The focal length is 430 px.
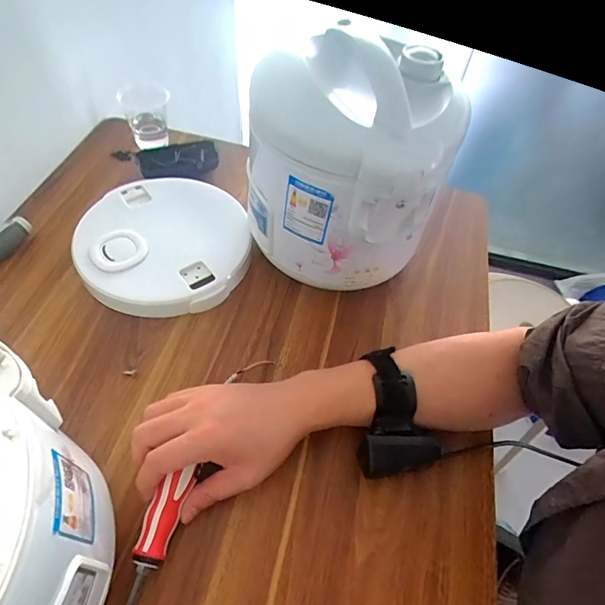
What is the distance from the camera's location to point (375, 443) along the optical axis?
36.2cm

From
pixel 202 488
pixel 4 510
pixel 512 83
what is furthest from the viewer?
pixel 512 83

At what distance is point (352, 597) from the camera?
1.105 feet

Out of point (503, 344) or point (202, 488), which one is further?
point (503, 344)

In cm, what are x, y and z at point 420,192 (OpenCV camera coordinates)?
(10.7, -10.0, 38.8)

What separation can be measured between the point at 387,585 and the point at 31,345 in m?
0.41

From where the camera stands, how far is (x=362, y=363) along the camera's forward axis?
1.313 ft

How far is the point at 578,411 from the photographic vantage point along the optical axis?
33.6cm

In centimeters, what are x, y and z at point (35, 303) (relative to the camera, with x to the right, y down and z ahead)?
(-29.8, 0.1, 47.8)

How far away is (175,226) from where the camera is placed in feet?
1.79

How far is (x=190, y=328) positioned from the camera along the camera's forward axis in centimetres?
47.1

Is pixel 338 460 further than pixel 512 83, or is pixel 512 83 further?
pixel 512 83

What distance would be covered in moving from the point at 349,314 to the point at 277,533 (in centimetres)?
23.2

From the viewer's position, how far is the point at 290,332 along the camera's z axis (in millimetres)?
470

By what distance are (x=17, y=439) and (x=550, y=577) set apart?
346 millimetres

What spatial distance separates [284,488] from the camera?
378 mm

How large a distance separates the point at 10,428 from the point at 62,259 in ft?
1.14

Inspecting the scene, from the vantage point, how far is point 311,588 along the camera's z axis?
338 mm

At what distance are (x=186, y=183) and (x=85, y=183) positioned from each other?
14.6 centimetres

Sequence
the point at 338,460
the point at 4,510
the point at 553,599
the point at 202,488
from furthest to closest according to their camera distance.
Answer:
the point at 338,460 > the point at 202,488 > the point at 553,599 > the point at 4,510

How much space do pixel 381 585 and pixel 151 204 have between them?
49.2cm

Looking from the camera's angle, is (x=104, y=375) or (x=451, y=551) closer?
(x=451, y=551)

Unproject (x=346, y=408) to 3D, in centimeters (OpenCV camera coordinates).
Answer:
(3.8, 9.2, 37.1)
